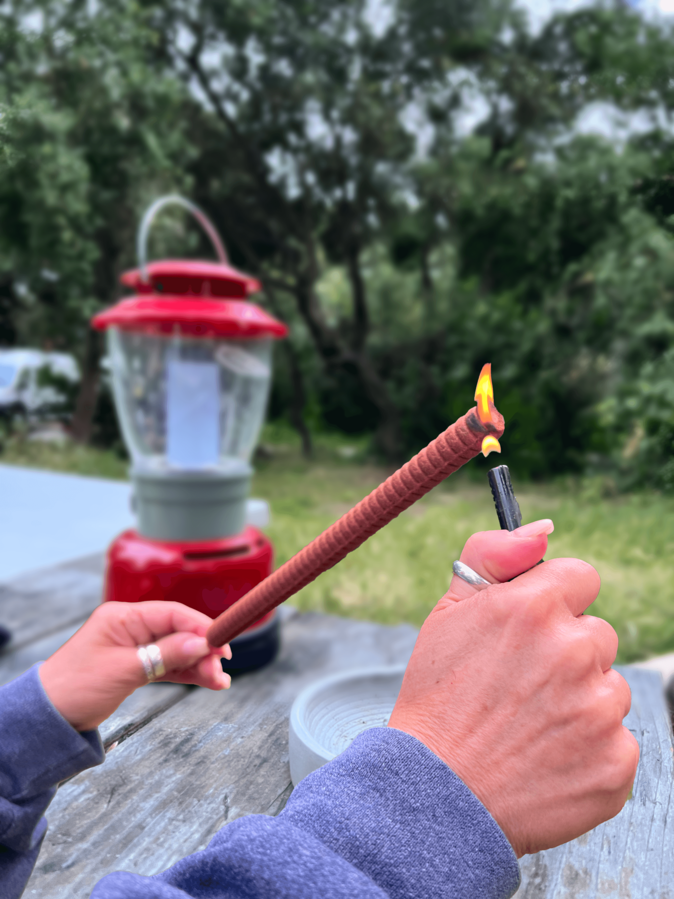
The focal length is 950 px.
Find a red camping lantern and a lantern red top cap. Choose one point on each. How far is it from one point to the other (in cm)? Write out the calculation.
Red camping lantern: pixel (192, 433), depth ≈ 72.2 cm
Lantern red top cap: pixel (190, 302), depth ≈ 68.9 cm
Gap in the image plane ≈ 9.5 cm
Depth gap = 72.2 - 68.9 = 3.3 cm
Distance = √(gap in the image plane² + depth gap²) = √(9.5² + 3.3²) = 10.1 cm
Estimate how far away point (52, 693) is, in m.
0.295
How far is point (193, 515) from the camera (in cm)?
71.0
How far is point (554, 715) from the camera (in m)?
0.270
